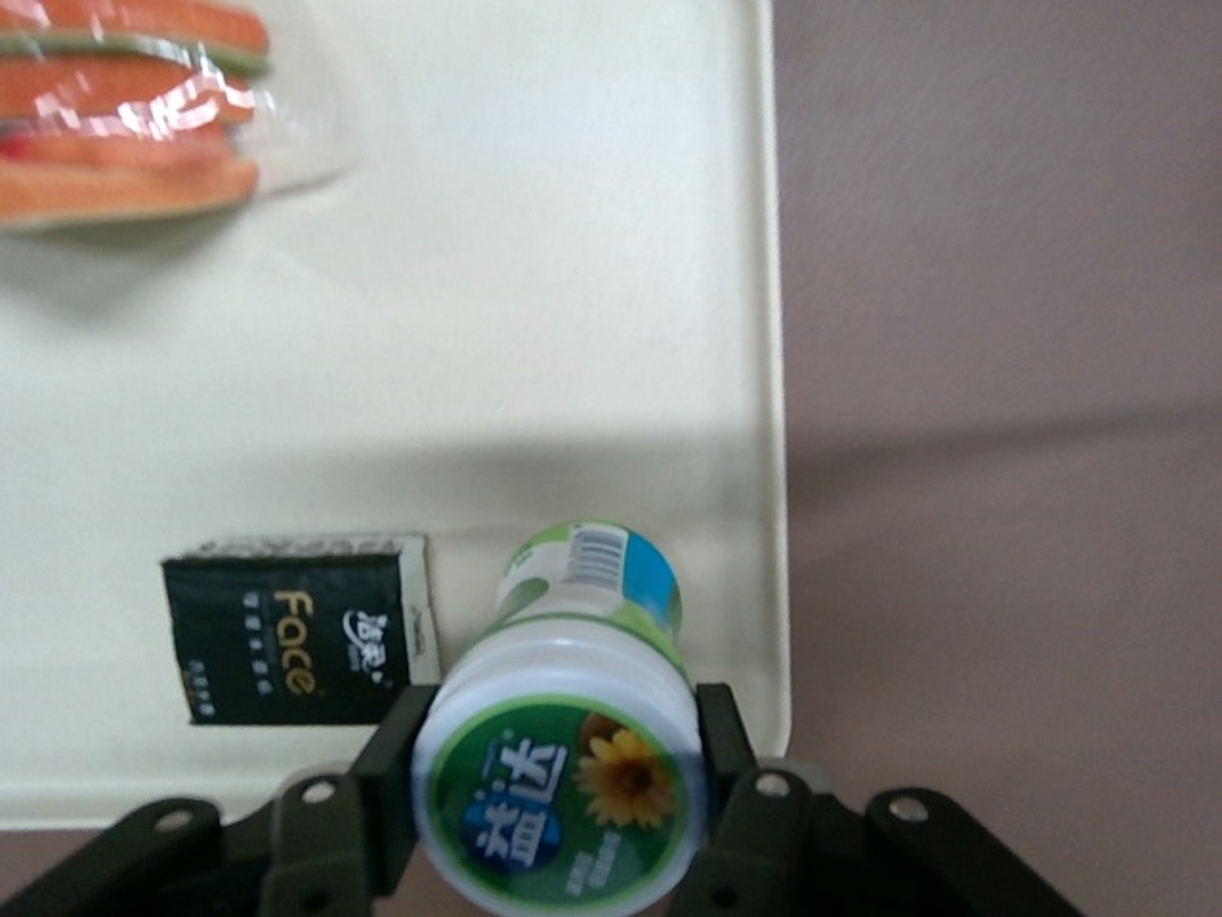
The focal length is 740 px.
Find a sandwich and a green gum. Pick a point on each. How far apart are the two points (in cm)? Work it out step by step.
Sandwich: pixel (132, 115), depth ≈ 18.3 cm
Green gum: pixel (562, 765), depth ≈ 12.6 cm
Offset across the image ≈ 17.9 cm
Depth offset = 18.3 − 12.6 = 5.7 cm
Total distance = √(offset across the image² + depth offset²) = √(17.9² + 5.7²) = 18.8 cm
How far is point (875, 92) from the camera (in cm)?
20.3
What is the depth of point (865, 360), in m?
0.217
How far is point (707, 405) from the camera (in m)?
0.220
